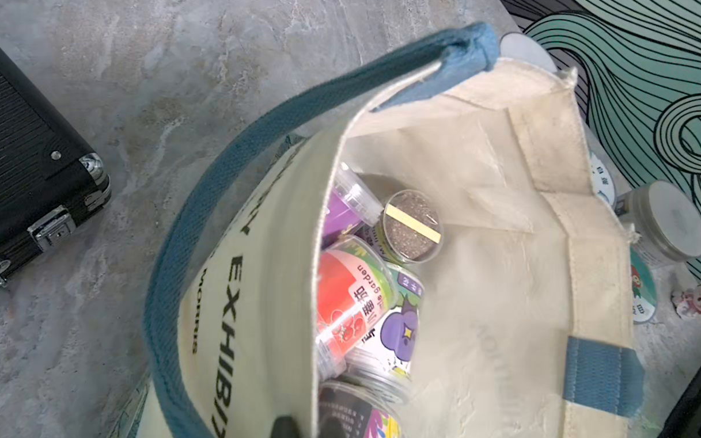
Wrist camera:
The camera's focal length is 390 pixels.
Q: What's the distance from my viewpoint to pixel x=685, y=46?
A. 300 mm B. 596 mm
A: B
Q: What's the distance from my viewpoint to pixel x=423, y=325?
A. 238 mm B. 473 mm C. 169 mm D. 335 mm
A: D
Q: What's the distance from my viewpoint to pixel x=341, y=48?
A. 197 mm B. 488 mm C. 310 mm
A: B
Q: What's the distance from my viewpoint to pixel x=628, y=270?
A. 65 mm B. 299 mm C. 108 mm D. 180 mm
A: B
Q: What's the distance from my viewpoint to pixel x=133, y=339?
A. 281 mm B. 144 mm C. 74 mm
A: A
